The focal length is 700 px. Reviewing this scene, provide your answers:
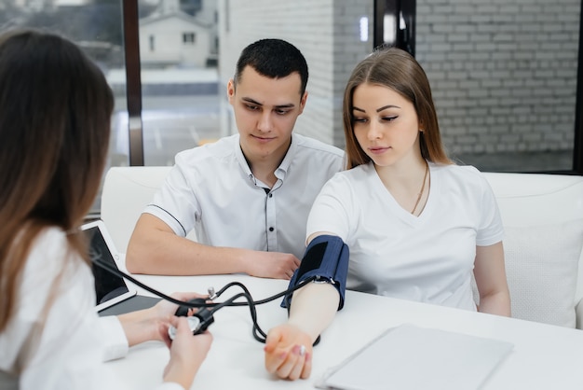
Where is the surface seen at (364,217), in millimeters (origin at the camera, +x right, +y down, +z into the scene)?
(171, 53, 1627)

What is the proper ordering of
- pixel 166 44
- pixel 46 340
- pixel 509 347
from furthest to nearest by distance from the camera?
pixel 166 44 > pixel 509 347 > pixel 46 340

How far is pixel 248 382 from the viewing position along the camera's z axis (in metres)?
1.09

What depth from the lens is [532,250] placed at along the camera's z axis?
1.96 meters

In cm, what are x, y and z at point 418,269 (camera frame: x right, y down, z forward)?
(29, 17, 160)

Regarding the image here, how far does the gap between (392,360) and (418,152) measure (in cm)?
73

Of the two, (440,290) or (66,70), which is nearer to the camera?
(66,70)

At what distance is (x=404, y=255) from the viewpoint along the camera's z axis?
159 centimetres

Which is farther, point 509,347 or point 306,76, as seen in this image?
point 306,76

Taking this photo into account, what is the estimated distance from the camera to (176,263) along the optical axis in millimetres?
1723

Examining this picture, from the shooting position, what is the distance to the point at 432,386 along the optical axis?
40.8 inches

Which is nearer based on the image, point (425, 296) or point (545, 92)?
point (425, 296)

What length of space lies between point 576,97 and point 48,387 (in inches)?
142

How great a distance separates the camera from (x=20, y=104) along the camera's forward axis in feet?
2.64

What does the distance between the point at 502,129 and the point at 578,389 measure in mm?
3901

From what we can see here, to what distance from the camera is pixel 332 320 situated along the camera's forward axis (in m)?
1.32

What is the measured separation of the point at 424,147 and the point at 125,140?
81.4 inches

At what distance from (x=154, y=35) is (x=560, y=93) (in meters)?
2.61

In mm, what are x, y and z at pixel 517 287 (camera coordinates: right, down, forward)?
(639, 262, 1967)

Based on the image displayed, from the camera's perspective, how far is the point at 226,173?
6.65 feet

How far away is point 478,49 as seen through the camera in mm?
4504

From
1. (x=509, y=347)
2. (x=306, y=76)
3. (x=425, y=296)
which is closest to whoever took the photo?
(x=509, y=347)

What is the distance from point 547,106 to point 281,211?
3184 mm
